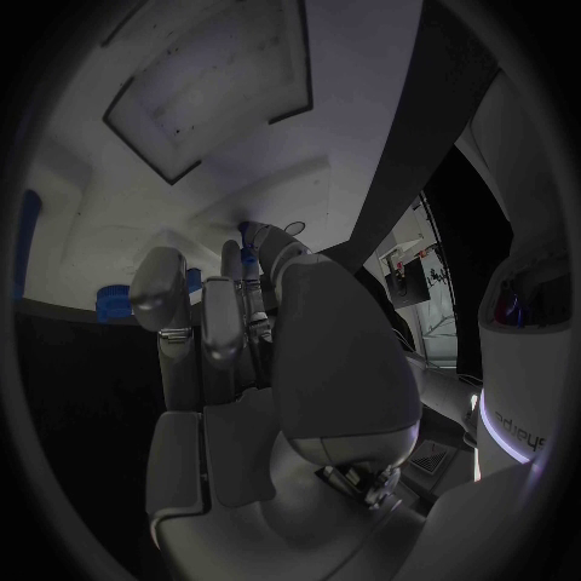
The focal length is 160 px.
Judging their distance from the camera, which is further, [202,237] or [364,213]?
[364,213]

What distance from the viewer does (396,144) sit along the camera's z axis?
0.301ft

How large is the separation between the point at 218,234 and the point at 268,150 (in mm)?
74

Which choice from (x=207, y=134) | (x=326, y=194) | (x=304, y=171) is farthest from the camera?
(x=326, y=194)

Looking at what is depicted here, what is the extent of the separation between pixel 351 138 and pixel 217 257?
154 mm

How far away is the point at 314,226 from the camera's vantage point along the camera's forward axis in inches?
6.65

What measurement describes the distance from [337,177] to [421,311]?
3.983m

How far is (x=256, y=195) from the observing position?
104mm

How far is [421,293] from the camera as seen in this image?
4.215ft

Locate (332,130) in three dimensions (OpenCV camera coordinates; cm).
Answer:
(2.7, -7.5, 7.6)

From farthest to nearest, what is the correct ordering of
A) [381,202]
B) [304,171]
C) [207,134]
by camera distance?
[381,202], [304,171], [207,134]

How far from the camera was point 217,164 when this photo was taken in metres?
0.078

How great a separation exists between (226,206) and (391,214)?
0.234 metres

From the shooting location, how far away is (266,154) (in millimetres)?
82

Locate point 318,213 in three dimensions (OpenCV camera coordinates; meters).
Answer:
(0.031, -0.059, 0.149)

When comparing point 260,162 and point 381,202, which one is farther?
point 381,202

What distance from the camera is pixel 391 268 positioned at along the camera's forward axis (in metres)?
1.598

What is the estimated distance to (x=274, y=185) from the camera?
10.1 centimetres

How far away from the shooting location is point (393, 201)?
0.177 meters

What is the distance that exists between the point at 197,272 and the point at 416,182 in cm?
27.4

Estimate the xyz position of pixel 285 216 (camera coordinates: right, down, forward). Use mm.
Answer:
(-1, -52, 136)

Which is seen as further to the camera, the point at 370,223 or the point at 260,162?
the point at 370,223

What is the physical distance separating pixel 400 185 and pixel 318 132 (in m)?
0.134
